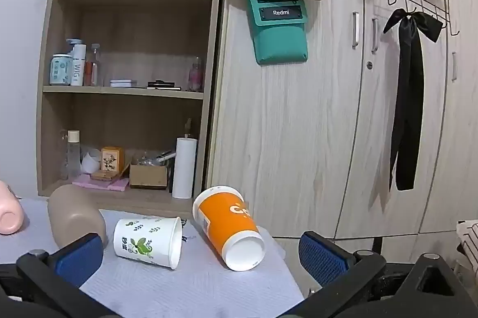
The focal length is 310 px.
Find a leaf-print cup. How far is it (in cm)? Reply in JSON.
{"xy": [152, 239], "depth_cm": 37.0}
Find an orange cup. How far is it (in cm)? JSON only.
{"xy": [220, 212], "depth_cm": 44.9}
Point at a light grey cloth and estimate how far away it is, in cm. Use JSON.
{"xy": [202, 289], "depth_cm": 35.3}
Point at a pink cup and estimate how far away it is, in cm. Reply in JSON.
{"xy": [4, 212], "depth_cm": 38.5}
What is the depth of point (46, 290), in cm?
6.4
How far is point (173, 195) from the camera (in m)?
0.92
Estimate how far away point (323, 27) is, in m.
0.69
